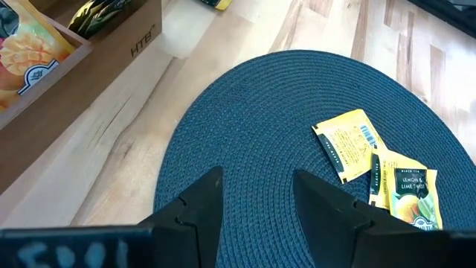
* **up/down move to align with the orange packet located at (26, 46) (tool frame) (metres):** up: 0.057
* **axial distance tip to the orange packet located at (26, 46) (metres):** 0.064
